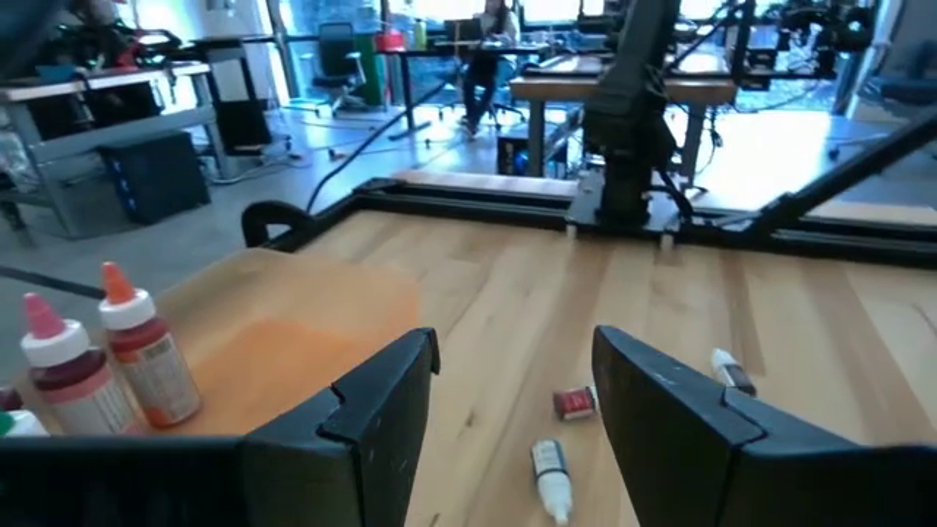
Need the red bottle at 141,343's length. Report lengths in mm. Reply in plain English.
From one end to the other, the red bottle at 141,343 is roughly 115mm.

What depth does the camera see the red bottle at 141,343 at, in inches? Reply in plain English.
The estimated depth of the red bottle at 141,343 from the camera is 11.6in.

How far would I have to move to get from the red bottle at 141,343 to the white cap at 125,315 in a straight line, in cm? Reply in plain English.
In the real scene, the red bottle at 141,343 and the white cap at 125,315 are separated by 2.0cm, point to point.

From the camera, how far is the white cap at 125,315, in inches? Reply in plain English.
The z-distance from the camera to the white cap at 125,315 is 11.3in.

